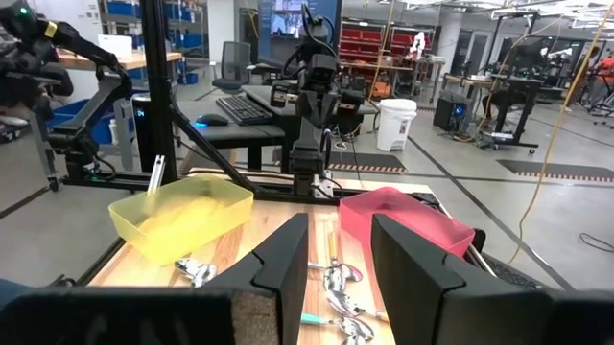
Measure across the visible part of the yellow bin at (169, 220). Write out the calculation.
Real size ≈ 27.4 cm
Opposite edges: (124, 238), (252, 195)
Size in pixels = √((252 − 124)² + (238 − 195)²) = 135 px
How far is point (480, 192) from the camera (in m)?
3.014
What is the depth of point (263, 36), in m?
1.572
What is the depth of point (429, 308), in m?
0.069
